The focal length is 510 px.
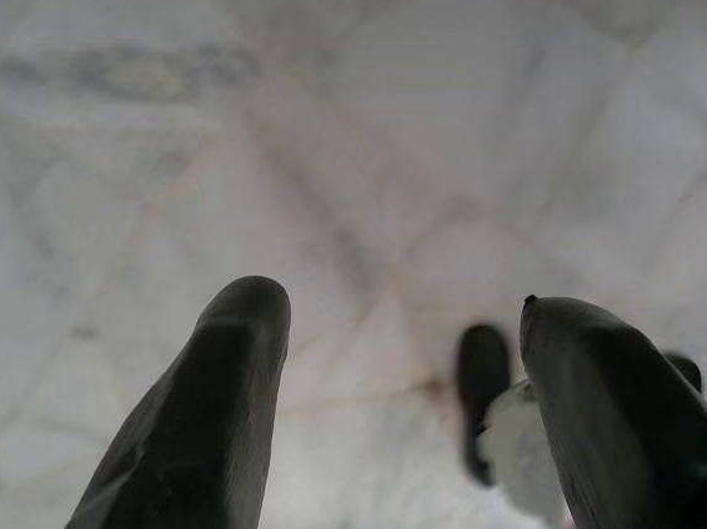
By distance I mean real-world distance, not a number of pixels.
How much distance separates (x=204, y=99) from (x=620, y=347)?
27.44 inches

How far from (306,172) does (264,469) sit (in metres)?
0.598

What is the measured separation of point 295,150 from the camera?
663 millimetres

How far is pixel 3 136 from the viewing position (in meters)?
0.757

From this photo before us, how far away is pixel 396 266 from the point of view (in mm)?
648

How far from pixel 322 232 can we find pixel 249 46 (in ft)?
0.932

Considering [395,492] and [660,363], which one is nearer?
[660,363]

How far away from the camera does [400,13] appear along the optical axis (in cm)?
76.2

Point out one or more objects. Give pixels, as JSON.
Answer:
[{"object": "marble floor", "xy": [332, 105]}]

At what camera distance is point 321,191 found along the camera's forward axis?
65.7 centimetres

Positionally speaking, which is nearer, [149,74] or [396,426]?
[396,426]

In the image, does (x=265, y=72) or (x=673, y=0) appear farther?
(x=673, y=0)

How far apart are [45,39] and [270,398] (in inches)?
36.77

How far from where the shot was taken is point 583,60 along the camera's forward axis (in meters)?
0.781

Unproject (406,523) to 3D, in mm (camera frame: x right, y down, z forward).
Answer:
(66, 321, 634)

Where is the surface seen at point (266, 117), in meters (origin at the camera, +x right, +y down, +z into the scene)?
(-0.114, -0.194, 0.669)

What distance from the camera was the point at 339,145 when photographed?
2.182 ft

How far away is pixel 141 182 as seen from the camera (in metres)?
0.672
